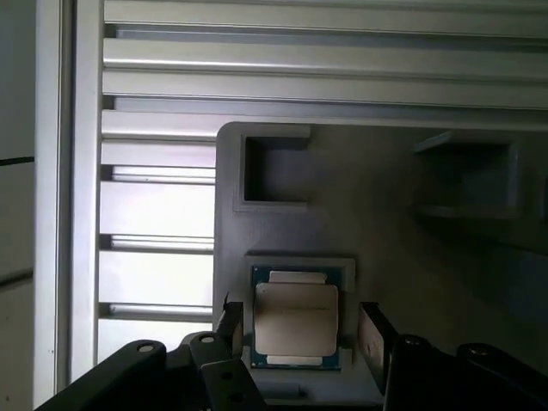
line length the grey tray at 386,223 to the surface at 295,248: 52 mm.
measured depth of the surface at 475,176: 173 mm.
the cpu at 296,316 range from camera: 172 mm.
camera range to the grey tray at 386,223: 185 mm.
depth to the surface at 119,156: 192 mm.
depth of the surface at 295,248: 185 mm.
the surface at 354,225 depth value: 185 mm.
d(the cpu at 296,316, the surface at 264,147): 88 mm.
